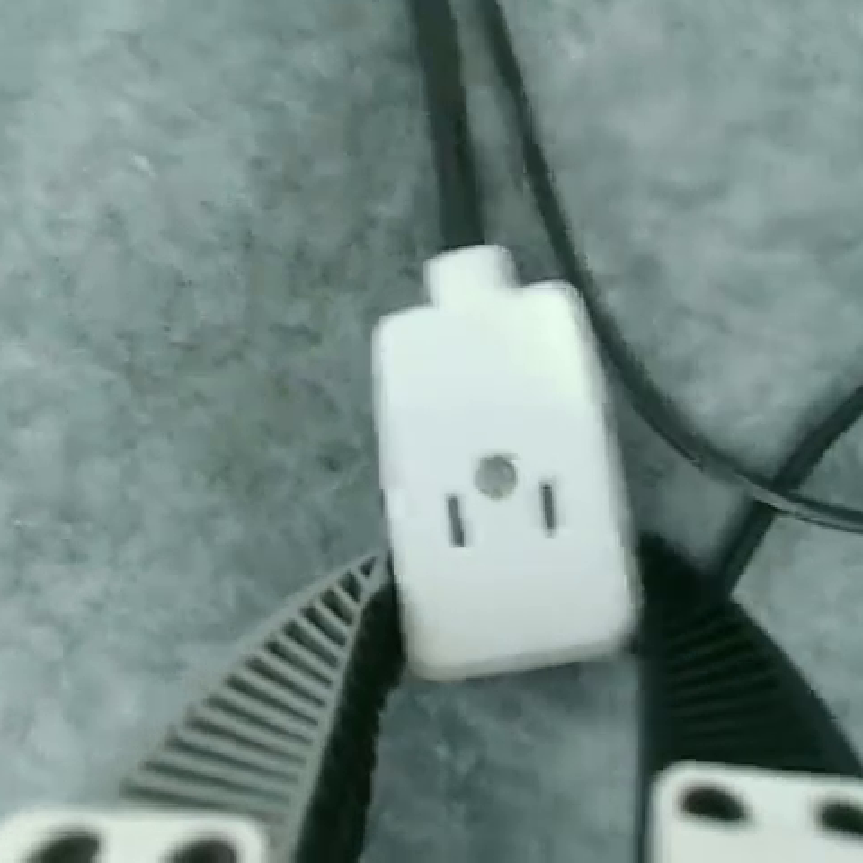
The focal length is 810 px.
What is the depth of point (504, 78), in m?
0.123
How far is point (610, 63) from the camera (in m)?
0.124
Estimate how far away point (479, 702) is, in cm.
12.3
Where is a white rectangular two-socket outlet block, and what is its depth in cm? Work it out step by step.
Location: (507, 522)
Edge pixels: (468, 248), (529, 668)
Apparent size = sqrt((529 - 468)^2 + (668 - 248)^2) = 424 px
True size ≈ 5.3 cm
Depth = focal length * true size / apparent size = 810 * 5.3 / 424 = 10.1 cm
